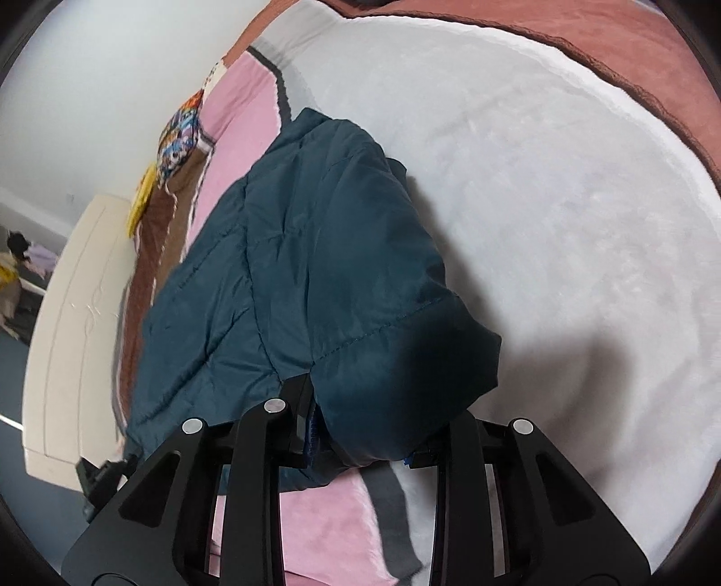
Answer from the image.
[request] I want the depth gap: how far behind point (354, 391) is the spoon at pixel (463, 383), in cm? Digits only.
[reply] Can't see any spoon.
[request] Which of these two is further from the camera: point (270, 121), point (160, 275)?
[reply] point (160, 275)
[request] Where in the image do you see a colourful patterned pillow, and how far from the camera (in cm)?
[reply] (180, 135), 89.8 cm
